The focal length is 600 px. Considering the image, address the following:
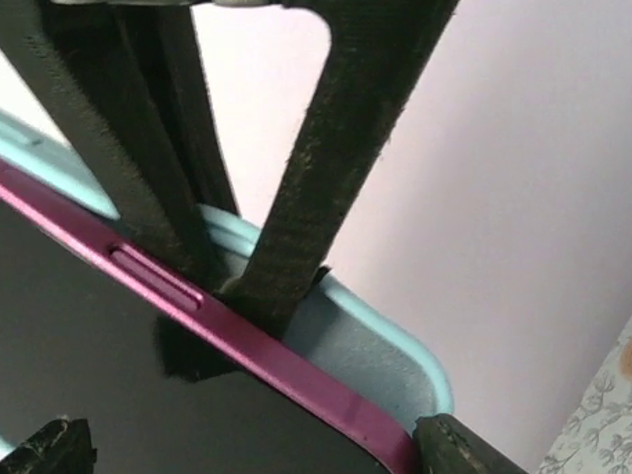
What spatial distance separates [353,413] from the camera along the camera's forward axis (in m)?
0.093

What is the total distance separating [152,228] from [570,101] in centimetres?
42.3

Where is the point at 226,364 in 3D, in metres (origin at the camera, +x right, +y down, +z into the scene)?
(-0.015, 0.021, 0.098)

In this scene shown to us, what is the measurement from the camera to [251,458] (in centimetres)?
10.7

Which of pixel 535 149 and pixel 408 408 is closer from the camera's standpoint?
pixel 408 408

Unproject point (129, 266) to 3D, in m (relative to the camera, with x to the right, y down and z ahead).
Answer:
(-0.030, 0.005, 0.094)

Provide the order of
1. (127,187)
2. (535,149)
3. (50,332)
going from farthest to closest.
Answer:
(535,149) → (50,332) → (127,187)

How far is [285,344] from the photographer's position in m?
0.100

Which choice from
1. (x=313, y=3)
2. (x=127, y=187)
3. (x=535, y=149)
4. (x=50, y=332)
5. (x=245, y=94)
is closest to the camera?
(x=313, y=3)

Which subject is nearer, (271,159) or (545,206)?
(271,159)

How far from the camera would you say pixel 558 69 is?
0.446 meters

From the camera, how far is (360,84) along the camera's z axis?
0.067 metres

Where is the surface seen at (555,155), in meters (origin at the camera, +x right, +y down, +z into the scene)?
(0.169, -0.059, 0.454)

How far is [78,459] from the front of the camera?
86 mm

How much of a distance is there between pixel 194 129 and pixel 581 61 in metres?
0.413

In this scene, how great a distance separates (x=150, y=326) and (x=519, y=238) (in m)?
0.399

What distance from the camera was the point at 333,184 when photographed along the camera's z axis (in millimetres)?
78

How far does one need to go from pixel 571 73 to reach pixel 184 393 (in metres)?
0.423

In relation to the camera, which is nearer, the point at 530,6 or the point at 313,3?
the point at 313,3

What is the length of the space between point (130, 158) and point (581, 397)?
0.480 metres

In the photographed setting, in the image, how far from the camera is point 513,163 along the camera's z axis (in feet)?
1.478

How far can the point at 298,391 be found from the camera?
9.2cm
